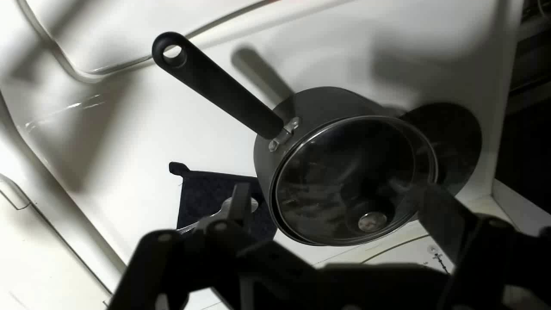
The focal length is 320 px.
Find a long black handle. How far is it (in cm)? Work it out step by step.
Pixel: (219, 88)
Endpoints: (155, 39), (280, 132)
Size in the image = √((280 − 155)² + (132 − 39)²) = 156 px
Real size ≈ 14.7 cm
Distance from the camera = focal length × real size ÷ size in the image = 320 × 14.7 ÷ 156 = 30.2 cm
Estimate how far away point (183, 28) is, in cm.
35.3
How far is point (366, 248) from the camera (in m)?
0.619
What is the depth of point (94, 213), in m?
0.434
